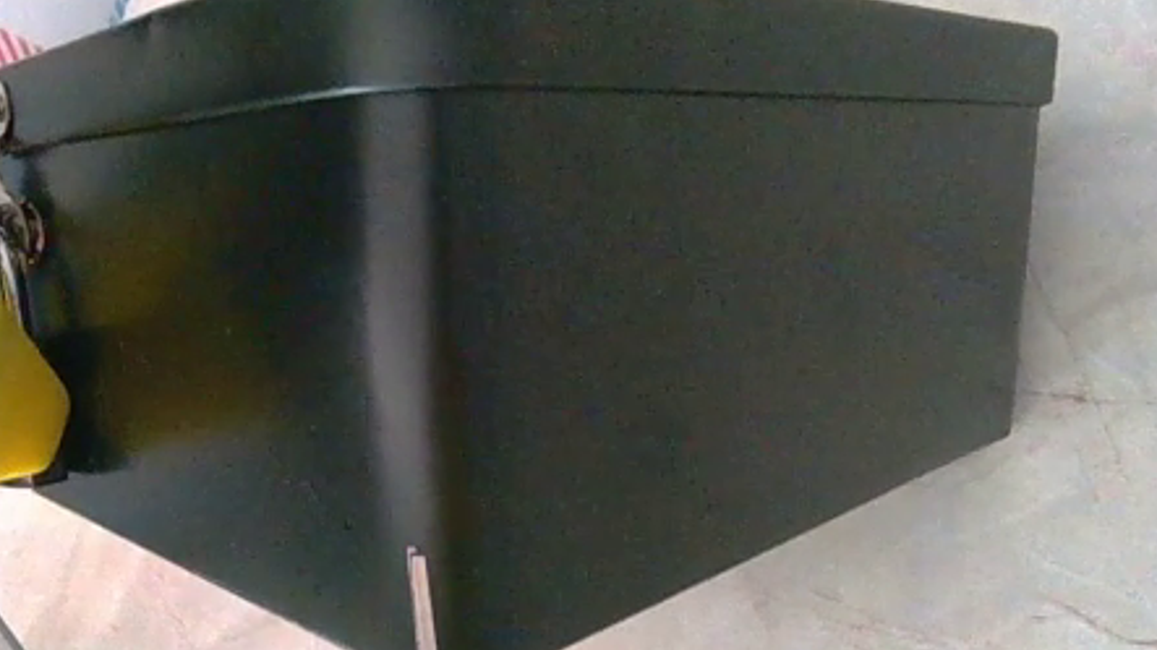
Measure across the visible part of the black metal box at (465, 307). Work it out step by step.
Physical size ~ 19.2 cm
Edges: (49, 255), (1013, 377)
Apparent size = sqrt((1013 - 49)**2 + (377 - 255)**2) = 972 px
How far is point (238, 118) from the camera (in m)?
0.127
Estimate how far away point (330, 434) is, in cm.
12.7
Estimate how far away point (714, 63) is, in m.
0.132
